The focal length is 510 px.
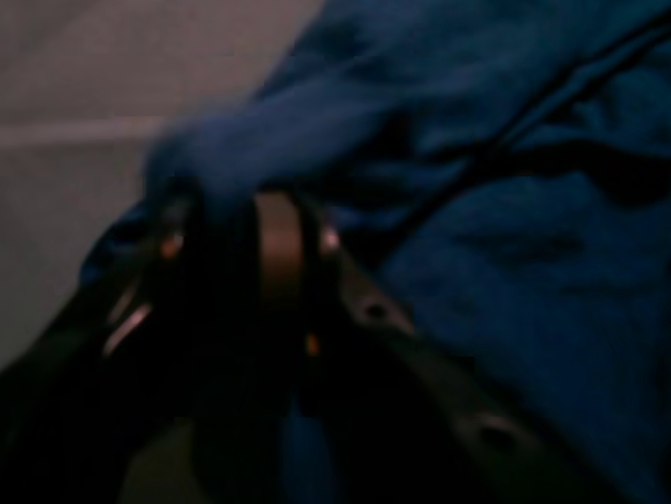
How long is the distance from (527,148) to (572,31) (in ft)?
0.15

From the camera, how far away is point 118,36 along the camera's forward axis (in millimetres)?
199

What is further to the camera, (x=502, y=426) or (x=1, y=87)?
(x=1, y=87)

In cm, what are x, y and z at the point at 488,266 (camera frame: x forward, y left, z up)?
(18.3, -5.0, -0.5)

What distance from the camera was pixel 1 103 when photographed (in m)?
0.18

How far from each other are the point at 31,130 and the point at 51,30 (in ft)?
0.15

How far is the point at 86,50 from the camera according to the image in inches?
7.63

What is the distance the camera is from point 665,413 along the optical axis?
18.9 centimetres

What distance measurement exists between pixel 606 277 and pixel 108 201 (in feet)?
0.59

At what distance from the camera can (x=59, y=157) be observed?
17.9 centimetres

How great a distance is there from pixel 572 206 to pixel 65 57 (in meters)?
0.20

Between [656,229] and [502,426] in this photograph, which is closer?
[502,426]

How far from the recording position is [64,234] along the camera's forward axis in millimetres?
172

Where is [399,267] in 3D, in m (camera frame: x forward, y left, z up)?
(0.175, -0.020, -0.006)

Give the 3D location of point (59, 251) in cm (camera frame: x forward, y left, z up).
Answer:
(17.0, 9.9, 0.1)

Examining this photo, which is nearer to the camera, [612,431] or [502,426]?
[502,426]

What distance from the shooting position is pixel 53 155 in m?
0.18

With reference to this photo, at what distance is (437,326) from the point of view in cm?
17.3

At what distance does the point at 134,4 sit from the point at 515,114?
15.5cm

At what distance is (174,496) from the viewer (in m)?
0.16

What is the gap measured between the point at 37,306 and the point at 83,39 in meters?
0.11
